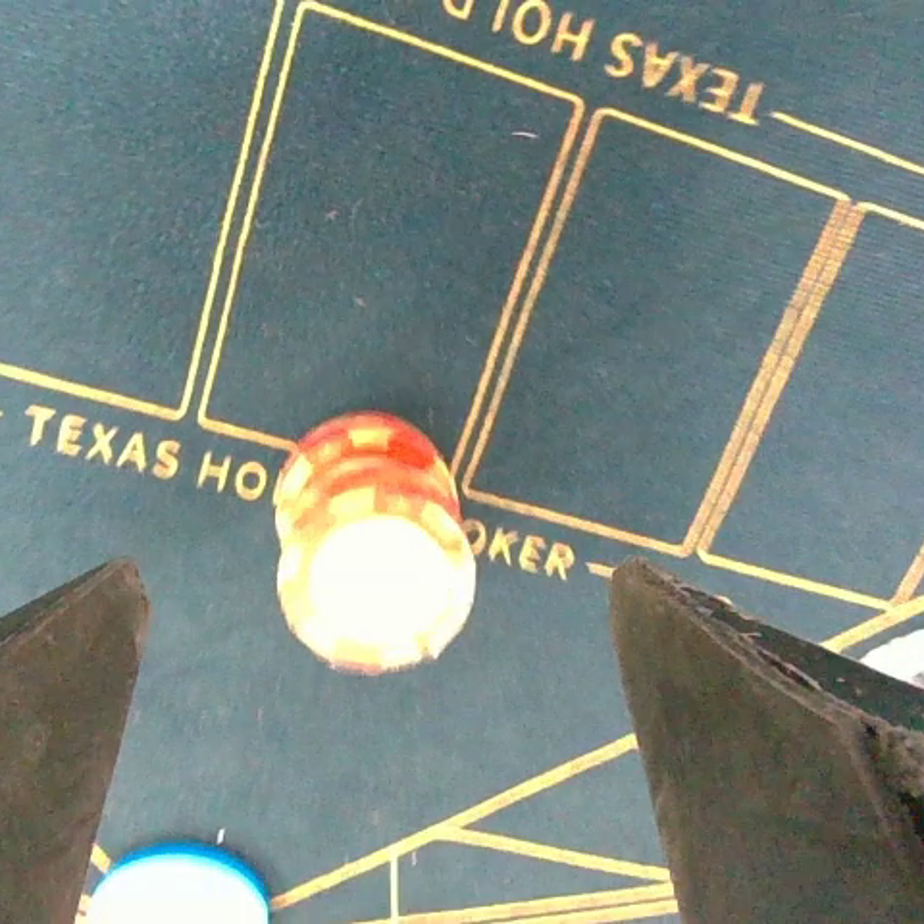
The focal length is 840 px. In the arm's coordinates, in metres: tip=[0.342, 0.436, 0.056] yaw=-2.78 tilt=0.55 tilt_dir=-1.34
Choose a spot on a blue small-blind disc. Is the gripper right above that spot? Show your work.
Blue small-blind disc: at (181, 880)
Going straight down, the gripper lands at: (369, 536)
Error right in the image: about -0.051 m
Error up in the image: about -0.113 m
Image right, in the arm's axes = (cos(yaw), sin(yaw)) = (cos(-2.78), sin(-2.78)) = (-0.935, -0.354)
Image up, in the arm's axes = (-sin(yaw), cos(yaw)) = (0.354, -0.935)
Move = error right * image right + error up * image up = -0.051 * (-0.935, -0.354) + (-0.113) * (0.354, -0.935) = (0.008, 0.124) m
Target = tip + move = (0.342, 0.436) + (0.008, 0.124) = (0.350, 0.560) m
Length of the move = sqrt(0.008^2 + 0.124^2) = 0.124 m
Lined up (within 0.02 m)? 0.124 >= 0.02, so no
